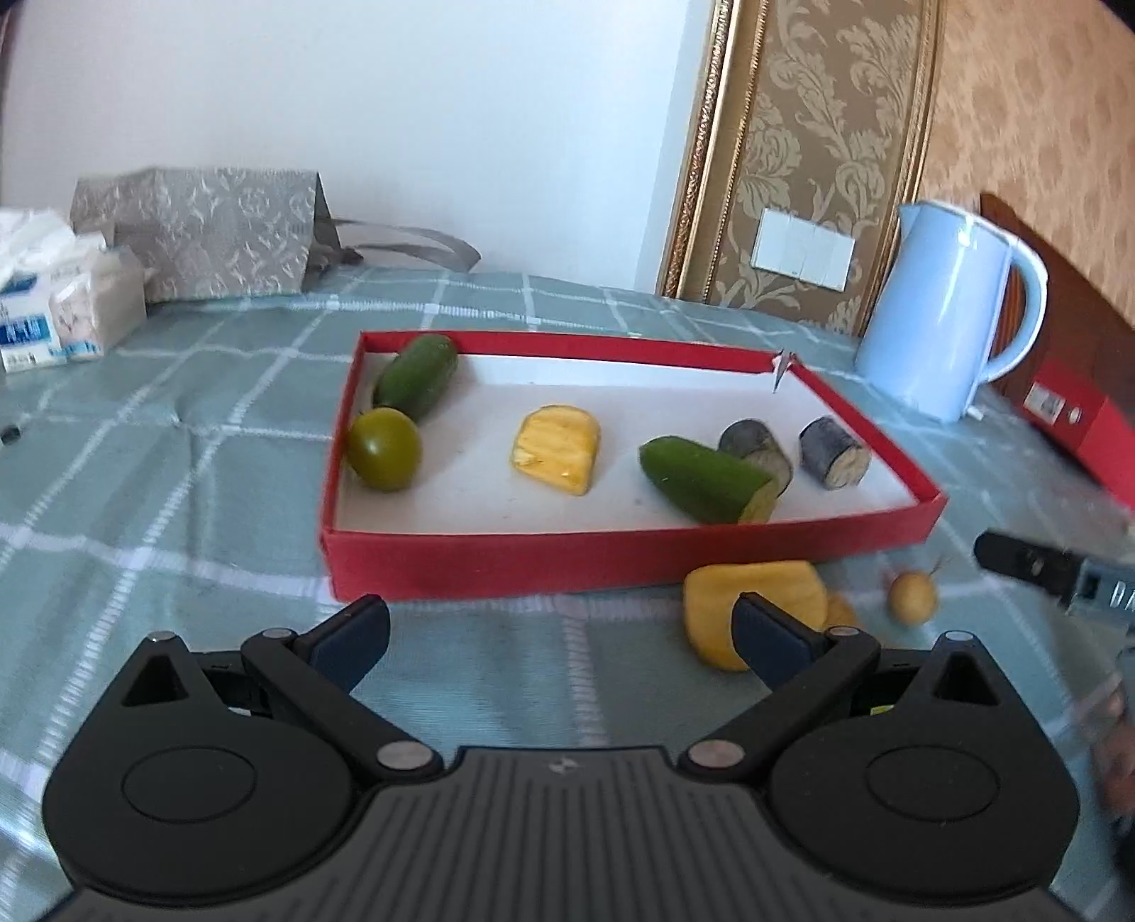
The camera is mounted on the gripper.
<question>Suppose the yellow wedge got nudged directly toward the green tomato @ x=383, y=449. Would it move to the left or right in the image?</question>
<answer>left</answer>
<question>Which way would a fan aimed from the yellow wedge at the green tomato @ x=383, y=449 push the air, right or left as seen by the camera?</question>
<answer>left</answer>
